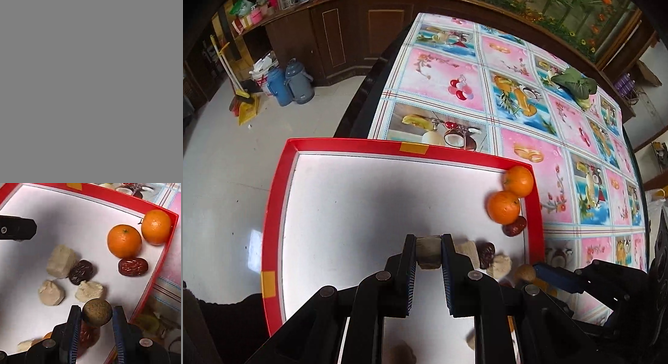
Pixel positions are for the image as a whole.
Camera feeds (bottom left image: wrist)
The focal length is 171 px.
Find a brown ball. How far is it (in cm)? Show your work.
Location: (97, 312)
Endpoints: (97, 298), (97, 327)
Size in pixels = 327 - 298 = 29 px
True size ≈ 2.1 cm
Depth = focal length × true size / size in pixels = 171 × 2.1 / 29 = 12.4 cm
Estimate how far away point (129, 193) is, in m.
0.219
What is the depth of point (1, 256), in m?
0.206
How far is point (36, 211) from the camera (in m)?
0.224
